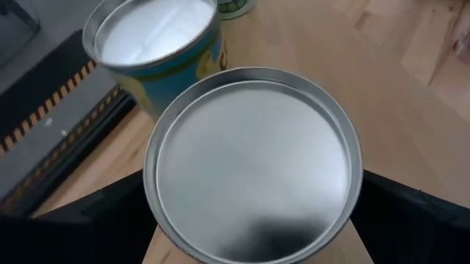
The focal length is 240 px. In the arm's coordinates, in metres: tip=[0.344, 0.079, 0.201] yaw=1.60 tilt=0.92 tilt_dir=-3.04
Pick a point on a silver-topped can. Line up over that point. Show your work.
Silver-topped can: at (253, 161)
Where the gripper would land: (258, 175)
Gap right in the image ≈ -0.001 m
Gap up in the image ≈ -0.005 m, after correcting for the viewing angle (in raw pixels, the point is above the landing spot)
Image right, in the arm's axes = (cos(yaw), sin(yaw)) = (cos(1.60), sin(1.60)) = (-0.029, 1.000)
Image up, in the arm's axes = (-sin(yaw), cos(yaw)) = (-1.000, -0.029)
Move = gap right × image right + gap up × image up = -0.001 × (-0.029, 1.000) + (-0.005) × (-1.000, -0.029) = (0.005, -0.001) m
New position = tip + move = (0.344, 0.079) + (0.005, -0.001) = (0.349, 0.078) m
Distance to move = √(0.005² + (-0.001)²) = 0.005 m
Already lined up (within 0.02 m)? 0.005 < 0.02, so yes
